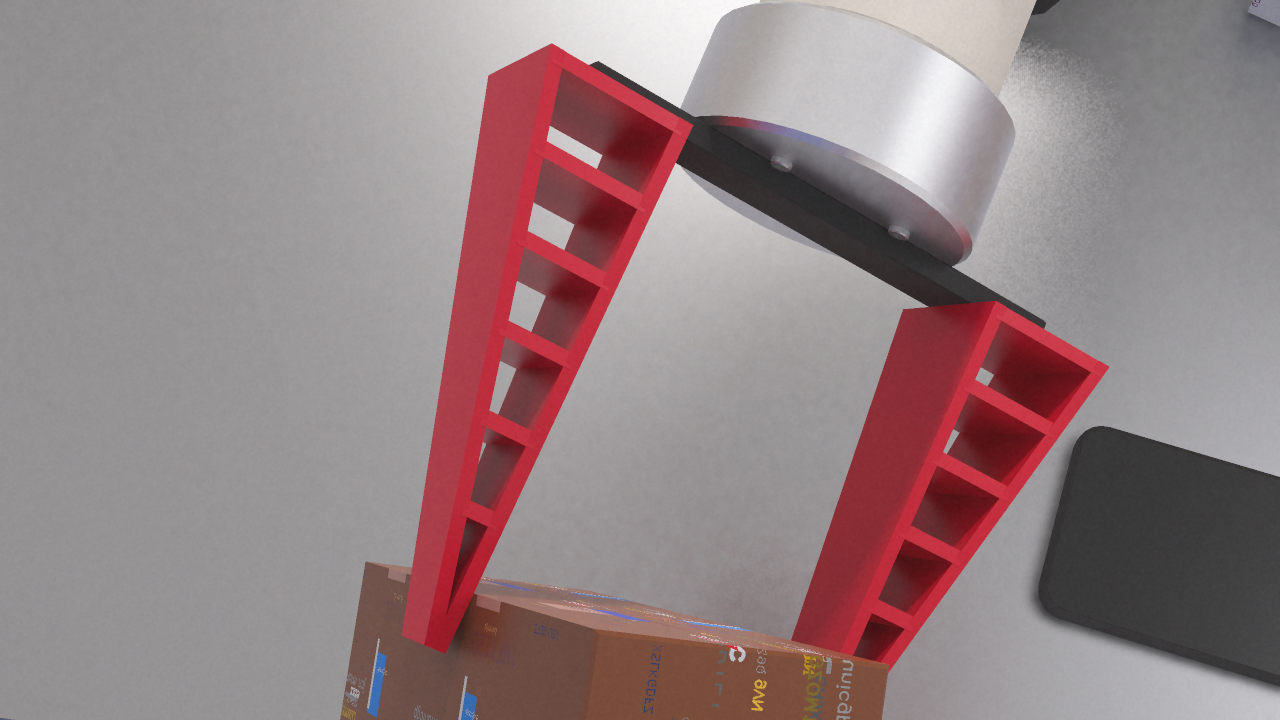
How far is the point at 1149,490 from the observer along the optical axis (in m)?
0.63

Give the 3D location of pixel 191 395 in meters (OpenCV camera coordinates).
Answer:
(-0.164, 0.013, 0.656)

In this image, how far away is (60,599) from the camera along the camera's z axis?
632 millimetres

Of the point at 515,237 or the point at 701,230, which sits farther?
the point at 701,230

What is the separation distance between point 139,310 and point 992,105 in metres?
0.38

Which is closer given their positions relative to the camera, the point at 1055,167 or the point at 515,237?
the point at 515,237

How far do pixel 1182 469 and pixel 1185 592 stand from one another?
0.144 ft

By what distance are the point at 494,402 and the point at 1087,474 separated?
0.698 feet

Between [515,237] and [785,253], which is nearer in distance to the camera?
[515,237]

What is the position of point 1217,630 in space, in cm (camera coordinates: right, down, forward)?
(19.7, 9.2, 61.4)

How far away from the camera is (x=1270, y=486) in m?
0.63

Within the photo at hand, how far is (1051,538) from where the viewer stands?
62.9 cm

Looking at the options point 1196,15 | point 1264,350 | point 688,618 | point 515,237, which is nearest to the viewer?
point 515,237

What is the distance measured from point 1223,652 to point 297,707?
12.49 inches

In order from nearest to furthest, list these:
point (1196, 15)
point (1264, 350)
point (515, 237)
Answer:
point (515, 237), point (1264, 350), point (1196, 15)

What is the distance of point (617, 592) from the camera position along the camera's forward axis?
0.63 m

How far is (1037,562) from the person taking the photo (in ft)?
2.07

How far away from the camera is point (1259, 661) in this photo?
0.61 metres

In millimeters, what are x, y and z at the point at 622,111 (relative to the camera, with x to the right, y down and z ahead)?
(-4, -53, 385)

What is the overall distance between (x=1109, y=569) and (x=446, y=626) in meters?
0.32

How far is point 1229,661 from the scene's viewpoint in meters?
0.61

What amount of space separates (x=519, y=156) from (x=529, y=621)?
0.324ft

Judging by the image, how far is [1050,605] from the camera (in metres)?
0.62
